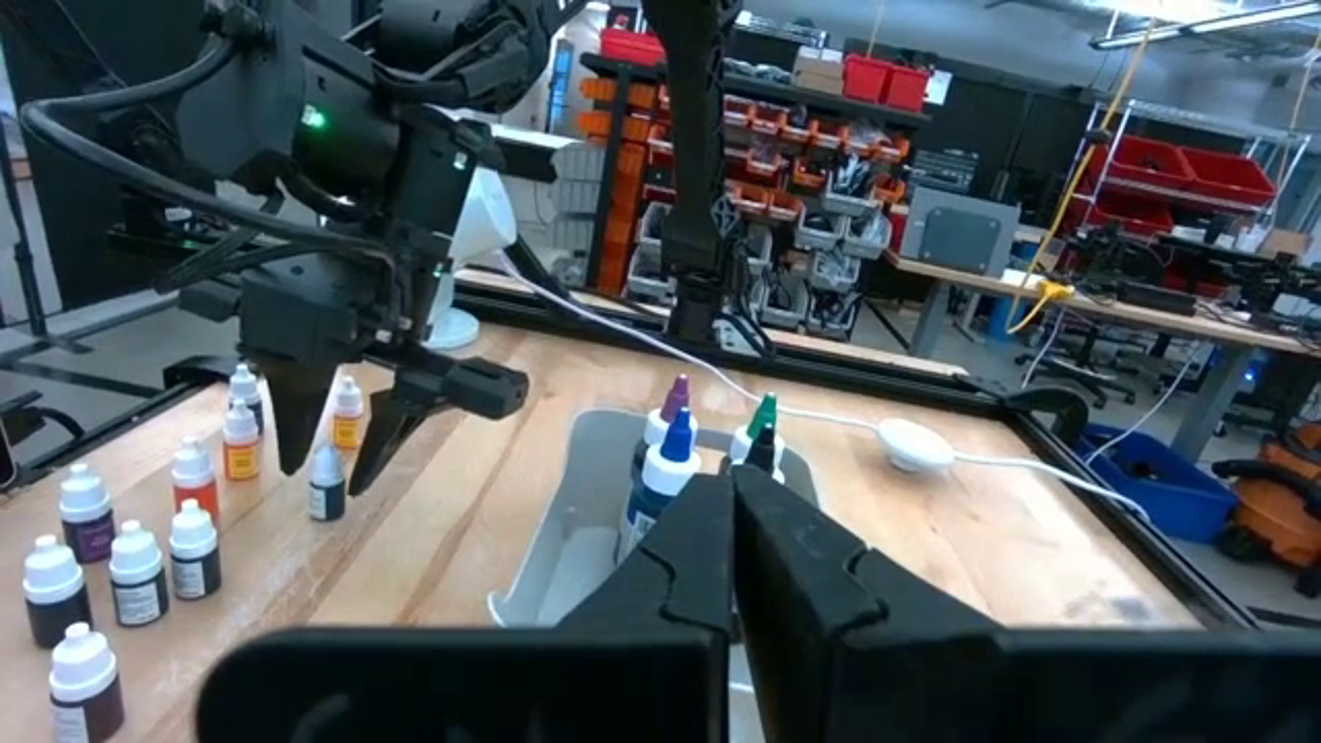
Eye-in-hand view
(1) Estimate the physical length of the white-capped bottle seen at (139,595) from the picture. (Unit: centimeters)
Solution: It's 4.8 centimeters long.
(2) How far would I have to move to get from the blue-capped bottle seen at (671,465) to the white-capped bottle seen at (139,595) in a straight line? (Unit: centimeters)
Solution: It's about 23.9 centimeters.
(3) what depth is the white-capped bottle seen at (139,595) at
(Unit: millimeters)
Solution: That's 289 millimeters.
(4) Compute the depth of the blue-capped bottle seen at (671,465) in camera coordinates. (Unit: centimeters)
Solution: About 31.4 centimeters.
